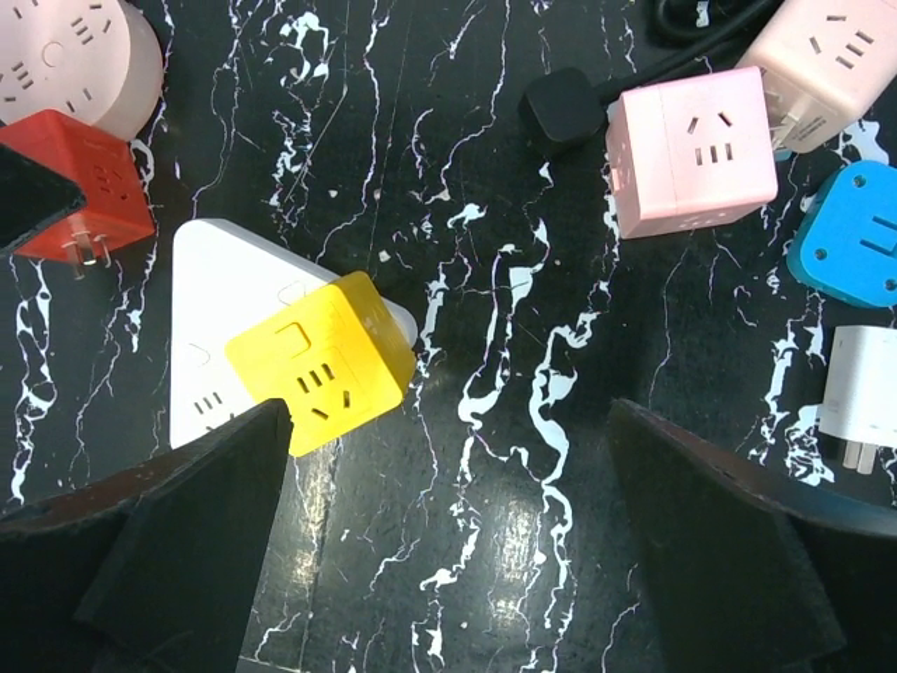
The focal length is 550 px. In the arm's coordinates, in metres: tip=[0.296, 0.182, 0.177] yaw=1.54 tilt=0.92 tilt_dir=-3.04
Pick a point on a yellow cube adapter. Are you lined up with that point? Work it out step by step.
Yellow cube adapter: pixel (331, 354)
Where the gripper would land, going straight down: (498, 386)
Error right in the picture ≈ -0.062 m
Error up in the picture ≈ 0.018 m
Picture right, in the arm's axes = (cos(yaw), sin(yaw)) = (cos(1.54), sin(1.54)) = (0.031, 1.000)
Picture up, in the arm's axes = (-sin(yaw), cos(yaw)) = (-1.000, 0.031)
Move = error right × picture right + error up × picture up = -0.062 × (0.031, 1.000) + 0.018 × (-1.000, 0.031) = (-0.020, -0.061) m
Goal = tip + move = (0.296, 0.182) + (-0.020, -0.061) = (0.276, 0.121) m
Distance to move = √((-0.020)² + (-0.061)²) = 0.064 m
Lined up (within 0.02 m)? 0.064 ≥ 0.02, so no
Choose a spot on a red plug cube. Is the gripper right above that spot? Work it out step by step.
Red plug cube: pixel (81, 153)
Where the gripper would land, going straight down: (498, 386)
Error right in the picture ≈ -0.220 m
Error up in the picture ≈ 0.128 m
Picture right, in the arm's axes = (cos(yaw), sin(yaw)) = (cos(1.54), sin(1.54)) = (0.031, 1.000)
Picture up, in the arm's axes = (-sin(yaw), cos(yaw)) = (-1.000, 0.031)
Move = error right × picture right + error up × picture up = -0.220 × (0.031, 1.000) + 0.128 × (-1.000, 0.031) = (-0.135, -0.216) m
Goal = tip + move = (0.296, 0.182) + (-0.135, -0.216) = (0.161, -0.034) m
Distance to move = √((-0.135)² + (-0.216)²) = 0.255 m
Lined up (within 0.02 m)? 0.255 ≥ 0.02, so no
